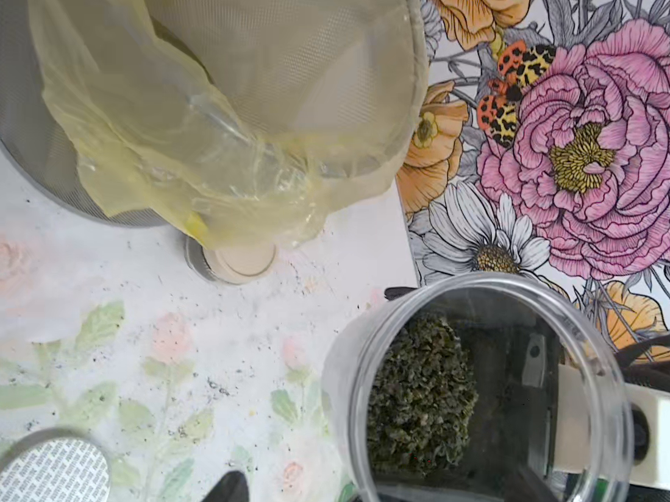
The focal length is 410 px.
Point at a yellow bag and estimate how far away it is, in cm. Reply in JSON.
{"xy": [227, 31], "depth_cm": 41.6}
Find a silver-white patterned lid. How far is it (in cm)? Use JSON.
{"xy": [49, 493], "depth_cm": 32.6}
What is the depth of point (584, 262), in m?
0.659
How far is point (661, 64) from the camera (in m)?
0.558
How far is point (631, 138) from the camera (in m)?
0.592
